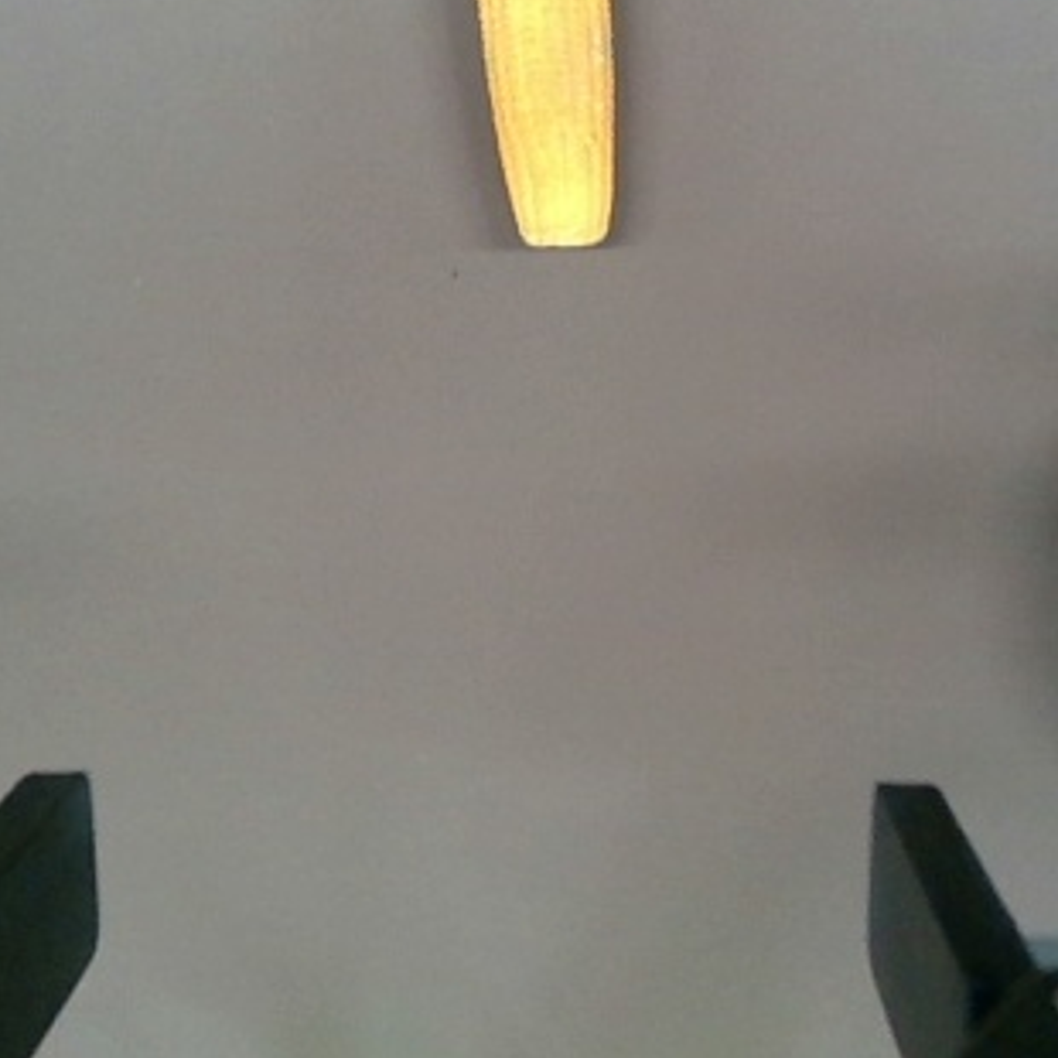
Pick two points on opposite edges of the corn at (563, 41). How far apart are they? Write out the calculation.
Actual size ≈ 4.8 cm
Endpoints: (482, 48), (608, 38)
Apparent size = √((608 − 482)² + (48 − 38)²) = 126 px
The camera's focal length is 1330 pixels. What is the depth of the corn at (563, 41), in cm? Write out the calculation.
Distance = focal length × actual size / apparent size = 1330 × 4.8 / 126 = 50.7 cm
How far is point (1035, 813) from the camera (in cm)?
63.4
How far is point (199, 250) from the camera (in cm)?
55.6
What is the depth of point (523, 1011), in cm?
65.3
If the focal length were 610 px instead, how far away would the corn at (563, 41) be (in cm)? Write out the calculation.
Distance = focal length × actual size / apparent size = 610 × 4.8 / 126 = 23.2 cm
